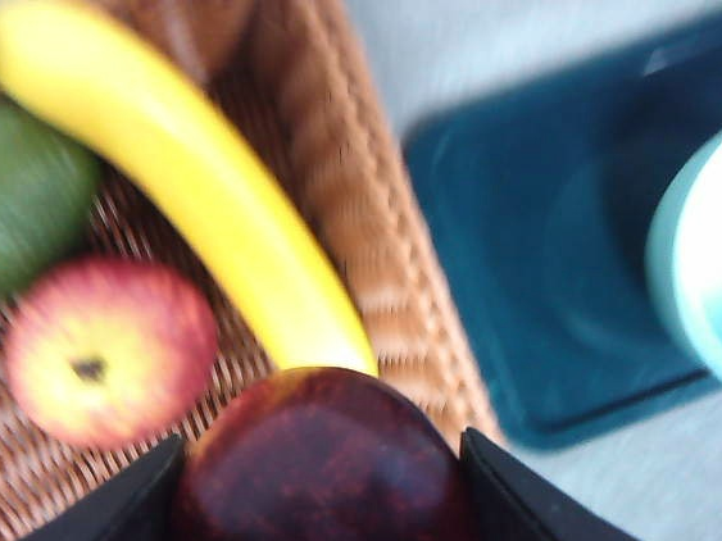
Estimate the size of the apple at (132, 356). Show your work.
Physical size ≈ 6.9 cm
Edges: (8, 338), (210, 368)
Size in pixels = √((210 - 8)² + (368 - 338)²) = 204 px
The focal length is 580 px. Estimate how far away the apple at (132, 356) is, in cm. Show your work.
Distance = focal length · physical size / size in pixels = 580 · 6.9 / 204 = 19.6 cm
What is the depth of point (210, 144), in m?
0.207
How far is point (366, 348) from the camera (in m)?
0.227
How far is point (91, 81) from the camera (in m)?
0.190
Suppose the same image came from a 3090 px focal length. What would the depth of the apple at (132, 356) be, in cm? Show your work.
Distance = focal length · physical size / size in pixels = 3090 · 6.9 / 204 = 104.5 cm
